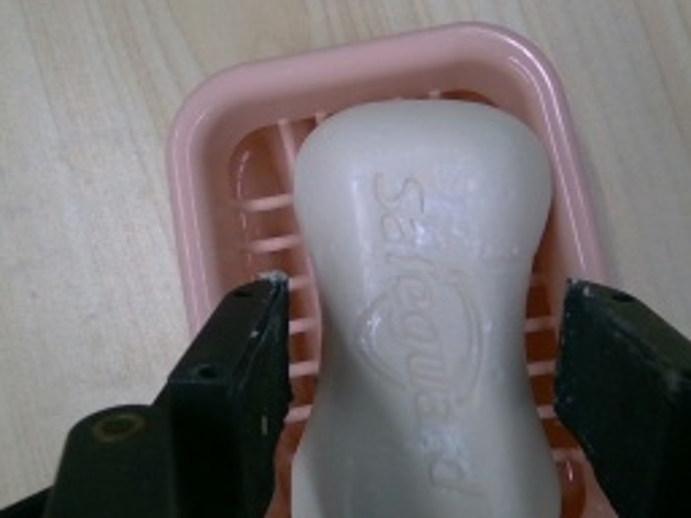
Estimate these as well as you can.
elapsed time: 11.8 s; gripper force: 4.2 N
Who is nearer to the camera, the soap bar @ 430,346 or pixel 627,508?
pixel 627,508
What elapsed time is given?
11.8 s
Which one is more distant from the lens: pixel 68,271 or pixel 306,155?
pixel 68,271
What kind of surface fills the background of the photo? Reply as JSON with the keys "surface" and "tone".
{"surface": "wood-grain", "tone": "light"}
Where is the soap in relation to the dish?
The soap is resting in the dish.
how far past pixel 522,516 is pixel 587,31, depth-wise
5.5 cm
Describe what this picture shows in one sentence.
A white bar of Safeguard soap sits in a pink slatted dish on a pale wood-grain surface, with black gripper fingers on either side of it.
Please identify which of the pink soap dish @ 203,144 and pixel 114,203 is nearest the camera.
the pink soap dish @ 203,144
